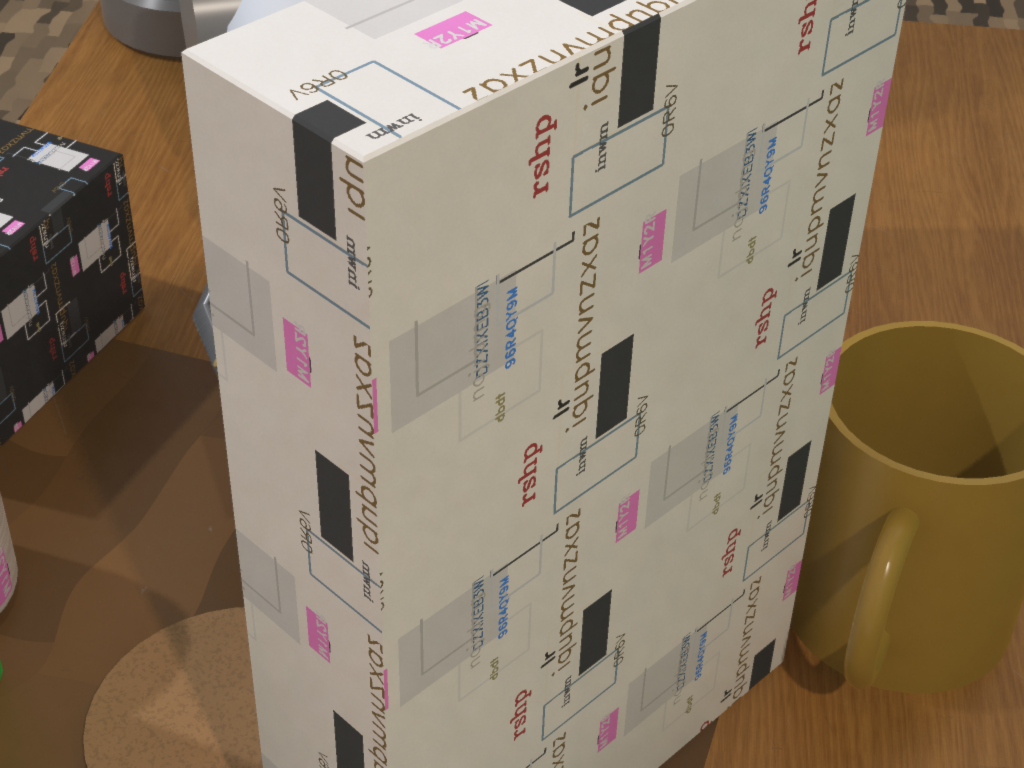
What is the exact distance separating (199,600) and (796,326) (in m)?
0.258

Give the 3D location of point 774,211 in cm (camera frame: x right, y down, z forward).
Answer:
(6.9, -4.5, 44.8)

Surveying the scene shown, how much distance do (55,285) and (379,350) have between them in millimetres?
373

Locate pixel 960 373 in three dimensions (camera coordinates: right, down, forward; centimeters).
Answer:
(15.9, -0.4, 61.0)

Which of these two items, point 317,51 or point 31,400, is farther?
point 31,400

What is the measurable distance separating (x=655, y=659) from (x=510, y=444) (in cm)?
14.7

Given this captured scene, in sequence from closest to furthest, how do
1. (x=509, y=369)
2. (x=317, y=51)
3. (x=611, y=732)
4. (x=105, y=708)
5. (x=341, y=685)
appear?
(x=317, y=51) < (x=509, y=369) < (x=341, y=685) < (x=611, y=732) < (x=105, y=708)

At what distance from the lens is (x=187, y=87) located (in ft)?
1.178

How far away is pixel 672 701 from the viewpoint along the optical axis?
1.823 ft

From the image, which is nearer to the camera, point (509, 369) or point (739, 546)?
point (509, 369)

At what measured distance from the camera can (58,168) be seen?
699mm

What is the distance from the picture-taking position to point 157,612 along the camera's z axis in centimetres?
62.3

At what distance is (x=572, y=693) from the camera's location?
49.9 cm

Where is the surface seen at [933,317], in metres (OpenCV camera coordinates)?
(0.189, -0.030, 0.770)

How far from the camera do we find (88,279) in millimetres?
713

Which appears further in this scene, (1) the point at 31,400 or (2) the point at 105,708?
(1) the point at 31,400

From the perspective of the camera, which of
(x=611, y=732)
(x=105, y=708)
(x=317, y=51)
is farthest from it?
(x=105, y=708)

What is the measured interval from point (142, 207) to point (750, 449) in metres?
0.414

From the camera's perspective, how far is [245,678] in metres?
0.595

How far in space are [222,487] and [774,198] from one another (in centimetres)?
30.6

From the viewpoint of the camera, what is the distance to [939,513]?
21.55 inches

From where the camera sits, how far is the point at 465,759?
18.53 inches

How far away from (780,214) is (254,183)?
0.156m
